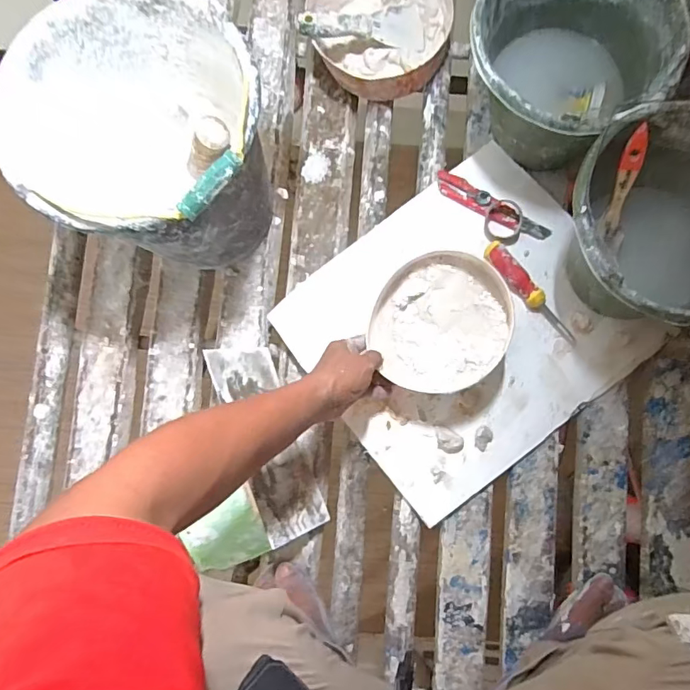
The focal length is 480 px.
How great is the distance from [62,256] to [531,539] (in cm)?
78.7

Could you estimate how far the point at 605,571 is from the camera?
585mm

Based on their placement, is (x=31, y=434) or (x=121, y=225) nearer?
(x=121, y=225)

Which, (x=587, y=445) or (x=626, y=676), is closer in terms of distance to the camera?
(x=626, y=676)

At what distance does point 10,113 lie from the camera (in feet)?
1.91

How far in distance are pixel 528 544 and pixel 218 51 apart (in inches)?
28.14

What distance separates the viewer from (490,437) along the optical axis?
624mm

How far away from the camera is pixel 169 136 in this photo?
2.394ft

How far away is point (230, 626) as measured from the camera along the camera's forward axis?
0.30 meters

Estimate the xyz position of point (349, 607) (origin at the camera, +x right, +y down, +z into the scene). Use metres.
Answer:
(0.006, 0.359, 0.622)

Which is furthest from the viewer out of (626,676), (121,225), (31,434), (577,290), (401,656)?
(31,434)

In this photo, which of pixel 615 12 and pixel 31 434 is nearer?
pixel 615 12

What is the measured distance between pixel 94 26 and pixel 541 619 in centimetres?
89.1

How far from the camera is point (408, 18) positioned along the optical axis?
0.74 metres

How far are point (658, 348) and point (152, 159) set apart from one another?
0.74m

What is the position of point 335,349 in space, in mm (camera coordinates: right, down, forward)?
(-9, 8, 570)

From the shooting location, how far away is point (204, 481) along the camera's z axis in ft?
1.22

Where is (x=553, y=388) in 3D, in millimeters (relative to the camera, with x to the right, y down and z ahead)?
(290, 61, 632)

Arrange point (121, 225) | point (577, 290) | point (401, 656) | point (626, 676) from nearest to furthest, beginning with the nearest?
1. point (626, 676)
2. point (121, 225)
3. point (401, 656)
4. point (577, 290)

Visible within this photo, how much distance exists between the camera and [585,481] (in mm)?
613

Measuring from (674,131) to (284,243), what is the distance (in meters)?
0.53

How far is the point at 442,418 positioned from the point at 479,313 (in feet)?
0.50

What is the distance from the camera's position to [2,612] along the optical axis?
0.742 feet
